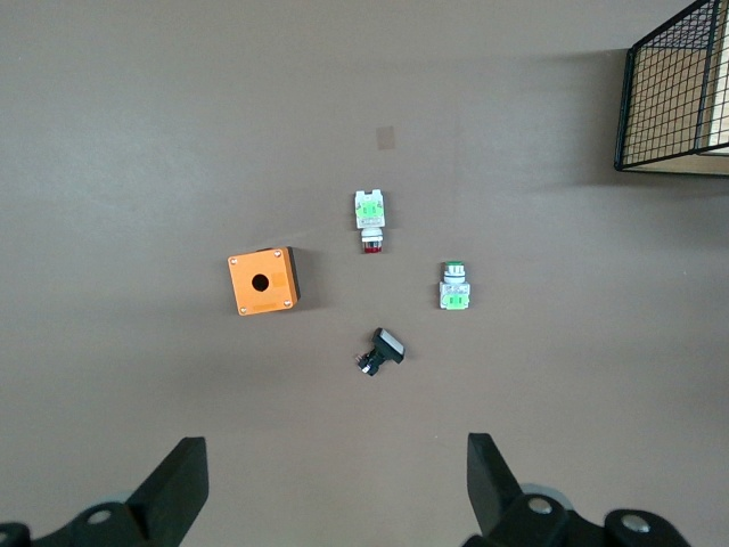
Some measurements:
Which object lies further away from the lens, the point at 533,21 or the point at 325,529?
The point at 325,529
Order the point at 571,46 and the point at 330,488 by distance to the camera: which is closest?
The point at 571,46
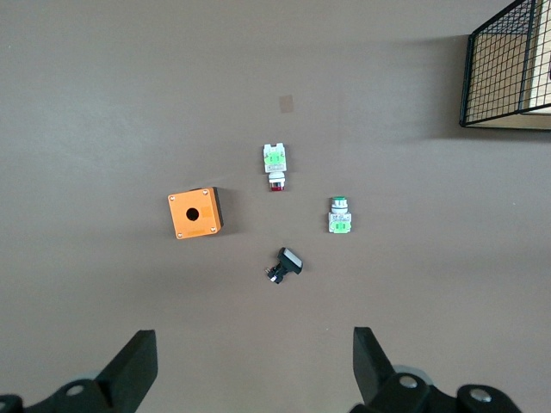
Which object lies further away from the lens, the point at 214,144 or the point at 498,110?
The point at 214,144
